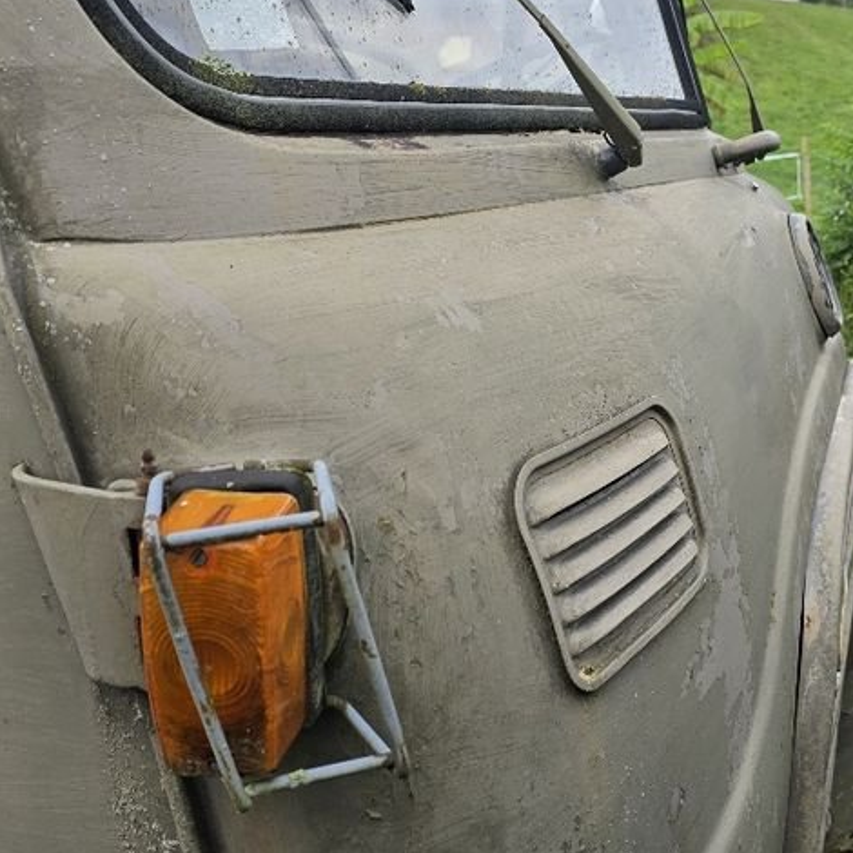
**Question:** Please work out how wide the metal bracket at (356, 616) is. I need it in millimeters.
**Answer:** 95mm

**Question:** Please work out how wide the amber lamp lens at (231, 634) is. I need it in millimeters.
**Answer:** 81mm

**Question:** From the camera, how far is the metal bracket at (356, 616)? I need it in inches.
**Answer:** 30.7in

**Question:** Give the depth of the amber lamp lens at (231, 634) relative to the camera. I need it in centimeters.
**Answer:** 74.7cm

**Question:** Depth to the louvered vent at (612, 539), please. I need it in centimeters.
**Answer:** 96.9cm

